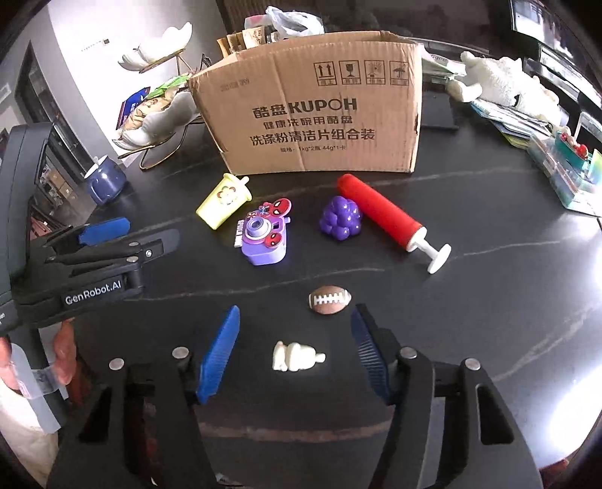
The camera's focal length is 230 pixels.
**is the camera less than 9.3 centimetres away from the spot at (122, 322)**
nope

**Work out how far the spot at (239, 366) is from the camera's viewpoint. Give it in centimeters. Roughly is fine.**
about 16 centimetres

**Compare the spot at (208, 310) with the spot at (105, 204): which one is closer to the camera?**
the spot at (208, 310)

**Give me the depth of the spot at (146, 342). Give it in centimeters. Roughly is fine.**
about 19 centimetres

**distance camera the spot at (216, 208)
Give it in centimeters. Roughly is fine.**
about 23 centimetres

